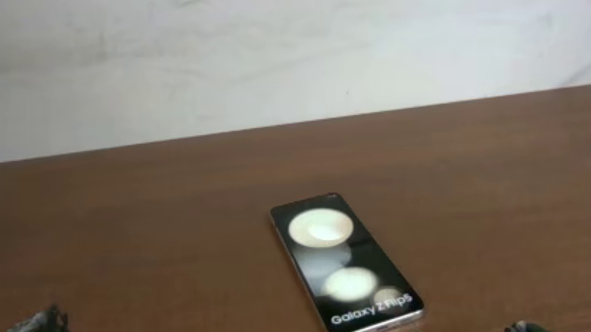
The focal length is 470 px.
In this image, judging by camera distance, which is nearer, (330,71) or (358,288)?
(358,288)

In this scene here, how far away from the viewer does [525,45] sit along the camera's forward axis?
0.61 m

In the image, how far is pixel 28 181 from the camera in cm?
54.6

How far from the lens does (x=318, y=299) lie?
332mm

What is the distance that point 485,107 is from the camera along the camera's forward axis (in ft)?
2.02

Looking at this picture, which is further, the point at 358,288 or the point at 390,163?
the point at 390,163

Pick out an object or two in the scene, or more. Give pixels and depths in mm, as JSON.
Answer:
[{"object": "white wall", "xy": [266, 6], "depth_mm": 555}]

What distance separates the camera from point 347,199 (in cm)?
45.4

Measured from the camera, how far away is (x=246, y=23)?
561mm

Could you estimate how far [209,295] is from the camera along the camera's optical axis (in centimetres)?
35.3

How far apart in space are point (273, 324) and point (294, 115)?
1.139 feet

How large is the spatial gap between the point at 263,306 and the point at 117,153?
0.35m

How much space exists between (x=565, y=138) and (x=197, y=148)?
0.43 metres

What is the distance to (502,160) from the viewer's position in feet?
1.61

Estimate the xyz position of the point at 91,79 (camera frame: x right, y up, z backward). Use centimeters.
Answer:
(-24.9, 10.5, -56.9)

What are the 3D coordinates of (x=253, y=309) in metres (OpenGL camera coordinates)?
(-0.030, -0.105, -0.337)

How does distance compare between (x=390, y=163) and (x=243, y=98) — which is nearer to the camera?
(x=390, y=163)

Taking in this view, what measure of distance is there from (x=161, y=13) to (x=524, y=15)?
44.8cm
